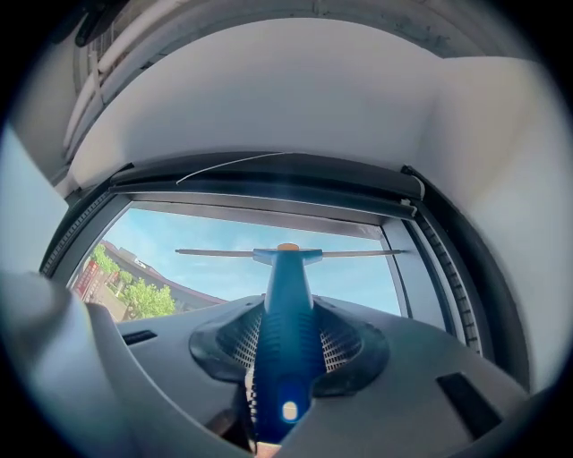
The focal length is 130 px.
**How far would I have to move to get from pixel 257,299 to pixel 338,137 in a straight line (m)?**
0.291m

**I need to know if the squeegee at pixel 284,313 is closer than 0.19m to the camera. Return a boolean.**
true

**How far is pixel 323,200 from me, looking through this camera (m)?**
0.169m

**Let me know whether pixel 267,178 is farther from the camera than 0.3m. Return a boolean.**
false

